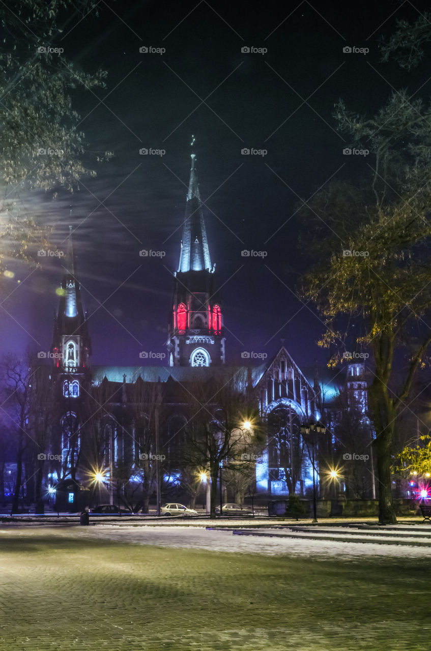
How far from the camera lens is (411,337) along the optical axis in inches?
1039

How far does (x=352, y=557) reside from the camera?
14.8 meters

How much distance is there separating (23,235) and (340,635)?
12.1 meters

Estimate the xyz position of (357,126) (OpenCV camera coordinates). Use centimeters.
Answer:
(336, -470, 1633)

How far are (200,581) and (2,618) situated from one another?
13.2 feet

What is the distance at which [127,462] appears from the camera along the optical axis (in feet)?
242

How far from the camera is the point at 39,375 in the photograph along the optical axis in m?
62.2

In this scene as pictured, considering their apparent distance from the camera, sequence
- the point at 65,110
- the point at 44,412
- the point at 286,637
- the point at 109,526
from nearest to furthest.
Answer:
the point at 286,637 < the point at 65,110 < the point at 109,526 < the point at 44,412

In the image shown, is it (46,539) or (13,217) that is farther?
(46,539)

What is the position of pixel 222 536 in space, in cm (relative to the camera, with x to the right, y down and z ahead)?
(23, 724, 2366)

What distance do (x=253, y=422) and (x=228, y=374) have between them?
1228 centimetres

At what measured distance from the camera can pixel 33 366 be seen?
2409 inches

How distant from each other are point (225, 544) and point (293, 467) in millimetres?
49379

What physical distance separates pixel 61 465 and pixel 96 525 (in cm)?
3774

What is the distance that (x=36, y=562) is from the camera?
594 inches

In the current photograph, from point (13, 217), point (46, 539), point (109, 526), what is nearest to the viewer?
point (13, 217)

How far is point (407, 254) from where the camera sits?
22047mm

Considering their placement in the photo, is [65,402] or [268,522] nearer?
[268,522]

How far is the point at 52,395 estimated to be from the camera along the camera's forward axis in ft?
204

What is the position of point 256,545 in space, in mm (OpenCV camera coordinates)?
(1133, 6050, 18984)

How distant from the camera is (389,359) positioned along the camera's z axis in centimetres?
2683

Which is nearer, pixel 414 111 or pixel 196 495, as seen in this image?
pixel 414 111

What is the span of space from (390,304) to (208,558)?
10.4 meters
